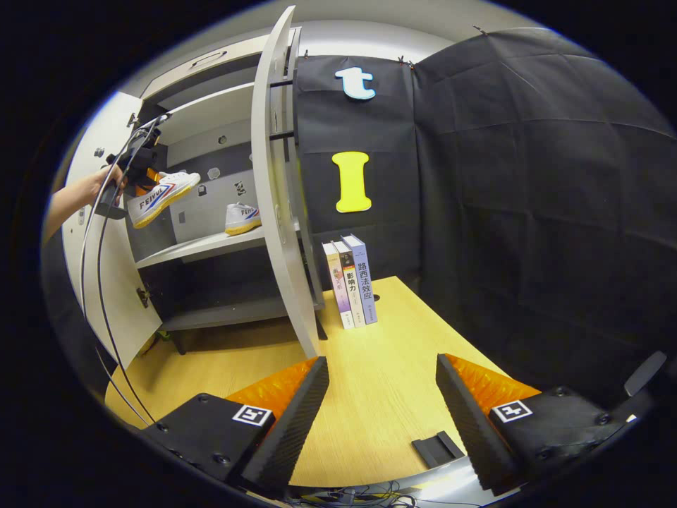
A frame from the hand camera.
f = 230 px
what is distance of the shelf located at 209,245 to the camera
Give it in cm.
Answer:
45.0 cm
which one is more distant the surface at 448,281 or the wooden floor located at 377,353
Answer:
the surface at 448,281
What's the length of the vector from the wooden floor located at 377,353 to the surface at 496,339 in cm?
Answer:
55.7 cm
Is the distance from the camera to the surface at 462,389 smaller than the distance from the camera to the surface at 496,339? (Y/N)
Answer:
Y
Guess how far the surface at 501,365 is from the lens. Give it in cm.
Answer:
61.7 cm
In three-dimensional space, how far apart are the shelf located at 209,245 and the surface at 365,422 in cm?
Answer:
50.0 cm
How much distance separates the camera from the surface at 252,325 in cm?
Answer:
64.6 cm
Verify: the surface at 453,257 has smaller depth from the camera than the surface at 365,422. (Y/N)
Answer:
N
